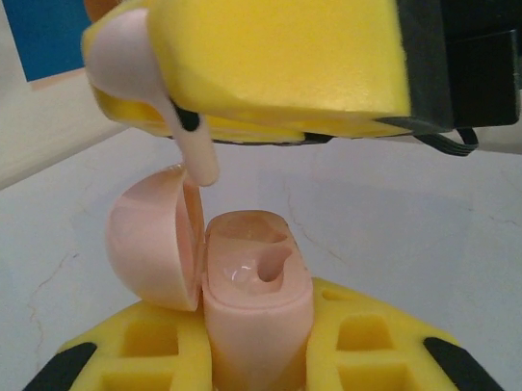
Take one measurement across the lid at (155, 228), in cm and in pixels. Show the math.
Real size ≈ 2.5 cm
Edge pixels: (150, 301), (160, 172)
Size in pixels = √((160 − 150)² + (301 − 172)²) = 129 px
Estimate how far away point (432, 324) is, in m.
0.29
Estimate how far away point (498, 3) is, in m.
0.09
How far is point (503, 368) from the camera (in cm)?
25.1
